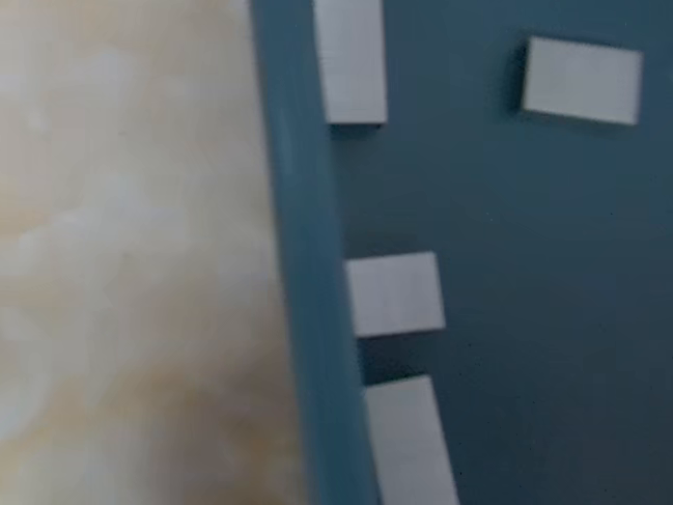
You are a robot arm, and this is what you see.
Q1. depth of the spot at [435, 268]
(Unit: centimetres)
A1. 13.3 cm

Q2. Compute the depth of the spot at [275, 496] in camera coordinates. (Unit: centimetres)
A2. 13.2 cm

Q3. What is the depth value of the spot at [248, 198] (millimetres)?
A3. 134 mm

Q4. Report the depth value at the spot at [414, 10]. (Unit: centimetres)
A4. 13.5 cm

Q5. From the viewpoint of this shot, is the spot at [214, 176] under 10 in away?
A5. Yes

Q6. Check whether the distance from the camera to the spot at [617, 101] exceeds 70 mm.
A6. Yes

